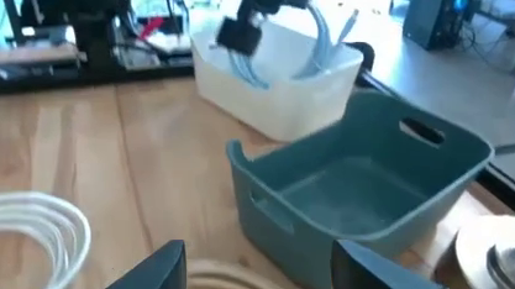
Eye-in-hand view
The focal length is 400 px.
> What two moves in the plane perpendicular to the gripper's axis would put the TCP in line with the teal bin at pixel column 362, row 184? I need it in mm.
The sideways and vertical offset from the gripper's axis to the teal bin at pixel column 362, row 184 is 123 mm right and 80 mm down.
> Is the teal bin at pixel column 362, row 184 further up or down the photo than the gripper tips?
The teal bin at pixel column 362, row 184 is further up in the photo.
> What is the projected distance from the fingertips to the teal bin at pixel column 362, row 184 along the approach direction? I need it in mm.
In the pointing direction, the distance still to close between the jaws and the teal bin is 292 mm.
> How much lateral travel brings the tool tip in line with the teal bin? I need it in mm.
Taken left-right from the claw, the teal bin is located 123 mm right.
